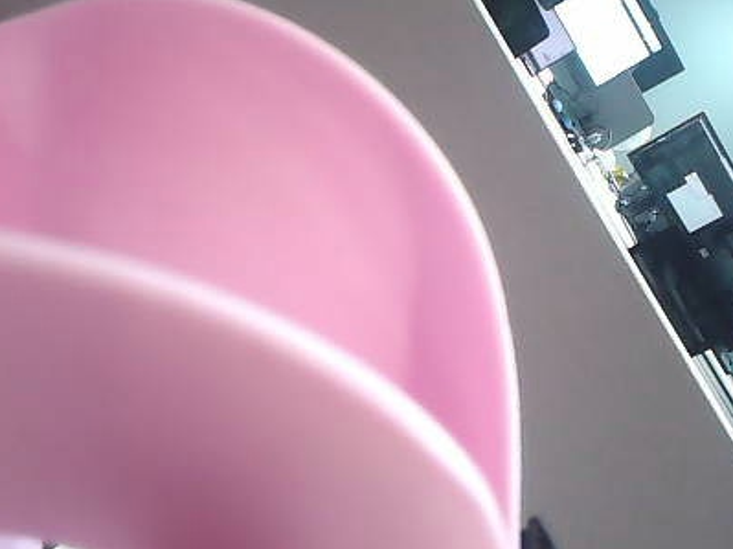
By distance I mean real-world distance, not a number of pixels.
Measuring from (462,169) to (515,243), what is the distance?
53mm

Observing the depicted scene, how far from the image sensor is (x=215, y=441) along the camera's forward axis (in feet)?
0.255

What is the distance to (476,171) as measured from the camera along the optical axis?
476 millimetres

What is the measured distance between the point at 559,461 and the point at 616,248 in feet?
0.462

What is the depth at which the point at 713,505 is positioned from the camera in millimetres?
490

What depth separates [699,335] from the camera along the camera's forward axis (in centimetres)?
331.4

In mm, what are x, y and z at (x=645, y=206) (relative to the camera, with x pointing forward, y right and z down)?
(3365, 1159, -280)

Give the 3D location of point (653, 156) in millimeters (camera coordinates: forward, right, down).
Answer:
(3338, 1184, -485)

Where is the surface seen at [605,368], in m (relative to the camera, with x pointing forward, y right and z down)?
(0.487, 0.141, 0.056)

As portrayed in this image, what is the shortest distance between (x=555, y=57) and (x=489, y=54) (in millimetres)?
2954

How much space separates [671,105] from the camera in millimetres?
4567

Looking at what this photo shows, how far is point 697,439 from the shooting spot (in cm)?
48.3

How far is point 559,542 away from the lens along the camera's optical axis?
1.738 ft

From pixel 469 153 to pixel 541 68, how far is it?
9.712 ft

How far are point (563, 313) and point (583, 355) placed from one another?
29 millimetres

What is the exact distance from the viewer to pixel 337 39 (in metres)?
0.480

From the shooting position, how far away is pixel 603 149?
11.405 ft

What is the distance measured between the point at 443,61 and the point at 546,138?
0.239ft
